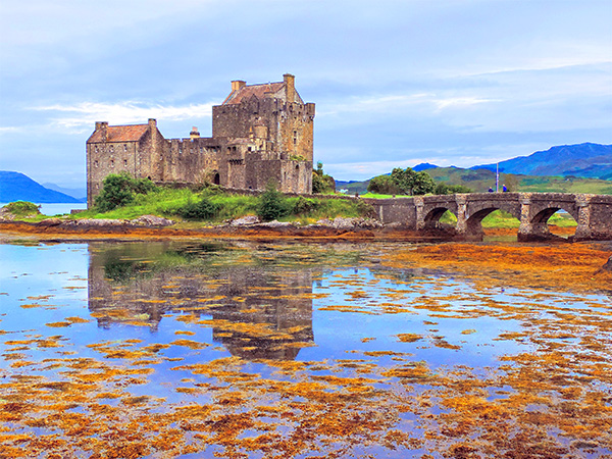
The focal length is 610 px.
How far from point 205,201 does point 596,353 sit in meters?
51.2

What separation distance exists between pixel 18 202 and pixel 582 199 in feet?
200

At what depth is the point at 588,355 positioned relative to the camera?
13.7 meters

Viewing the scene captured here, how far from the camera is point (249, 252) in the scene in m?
40.4

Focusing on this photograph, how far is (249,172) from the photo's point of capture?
6725 cm

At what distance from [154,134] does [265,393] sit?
6489 cm

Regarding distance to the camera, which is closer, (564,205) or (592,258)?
(592,258)

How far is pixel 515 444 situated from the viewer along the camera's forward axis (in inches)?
352

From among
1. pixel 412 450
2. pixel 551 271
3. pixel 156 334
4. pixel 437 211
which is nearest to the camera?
pixel 412 450

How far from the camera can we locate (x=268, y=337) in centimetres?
1567

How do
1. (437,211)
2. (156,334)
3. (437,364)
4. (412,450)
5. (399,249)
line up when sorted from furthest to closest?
(437,211), (399,249), (156,334), (437,364), (412,450)

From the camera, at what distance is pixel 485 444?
29.5ft

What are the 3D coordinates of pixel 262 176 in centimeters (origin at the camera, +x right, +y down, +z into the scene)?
(-464, -562, 6575)

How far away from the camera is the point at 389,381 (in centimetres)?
1192

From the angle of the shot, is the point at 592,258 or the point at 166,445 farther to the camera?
the point at 592,258

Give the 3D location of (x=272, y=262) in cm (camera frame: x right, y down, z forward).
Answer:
(-182, 182, 3381)

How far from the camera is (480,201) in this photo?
55.4 m

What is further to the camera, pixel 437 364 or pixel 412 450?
pixel 437 364

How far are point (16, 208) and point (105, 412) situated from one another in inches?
2711

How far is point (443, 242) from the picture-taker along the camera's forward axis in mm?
50781

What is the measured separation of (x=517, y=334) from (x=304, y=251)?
86.4 ft

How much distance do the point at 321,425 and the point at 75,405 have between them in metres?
4.26

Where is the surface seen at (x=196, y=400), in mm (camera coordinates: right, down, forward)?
(-1925, 3000, 10789)
